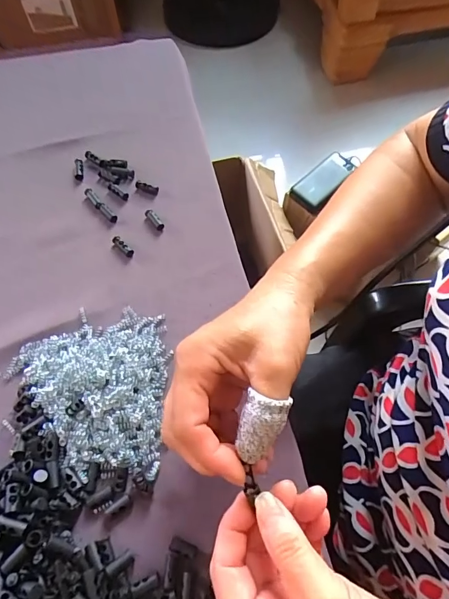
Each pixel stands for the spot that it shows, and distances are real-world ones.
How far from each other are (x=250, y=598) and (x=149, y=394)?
153mm

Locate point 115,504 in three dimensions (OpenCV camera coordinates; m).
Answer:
(-0.076, 0.143, 0.281)

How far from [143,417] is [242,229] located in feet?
2.216

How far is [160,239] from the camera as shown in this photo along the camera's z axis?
39.8cm

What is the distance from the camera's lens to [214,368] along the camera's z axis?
23.1cm

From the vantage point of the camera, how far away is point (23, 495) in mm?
271

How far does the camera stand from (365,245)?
31.5 centimetres

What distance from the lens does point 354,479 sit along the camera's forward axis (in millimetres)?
356

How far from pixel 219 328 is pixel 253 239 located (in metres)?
0.723

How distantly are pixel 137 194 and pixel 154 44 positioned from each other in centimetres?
26.2

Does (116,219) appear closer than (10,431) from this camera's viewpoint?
No

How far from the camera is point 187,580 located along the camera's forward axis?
0.259m

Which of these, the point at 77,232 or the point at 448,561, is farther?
the point at 77,232

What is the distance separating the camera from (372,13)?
1259mm

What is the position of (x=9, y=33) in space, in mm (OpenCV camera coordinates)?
(-724, -894, 1357)

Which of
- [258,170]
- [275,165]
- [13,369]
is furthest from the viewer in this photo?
[275,165]

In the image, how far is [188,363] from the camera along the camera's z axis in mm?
231

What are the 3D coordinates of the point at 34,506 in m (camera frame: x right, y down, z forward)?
(-0.127, 0.139, 0.270)

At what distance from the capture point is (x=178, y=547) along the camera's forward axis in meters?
0.269

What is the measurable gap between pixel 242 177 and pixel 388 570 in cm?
73.6

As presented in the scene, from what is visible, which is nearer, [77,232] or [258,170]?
[77,232]

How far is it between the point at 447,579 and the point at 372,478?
4.29 inches

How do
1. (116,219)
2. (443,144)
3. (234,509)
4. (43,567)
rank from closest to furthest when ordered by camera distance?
(234,509) → (43,567) → (443,144) → (116,219)
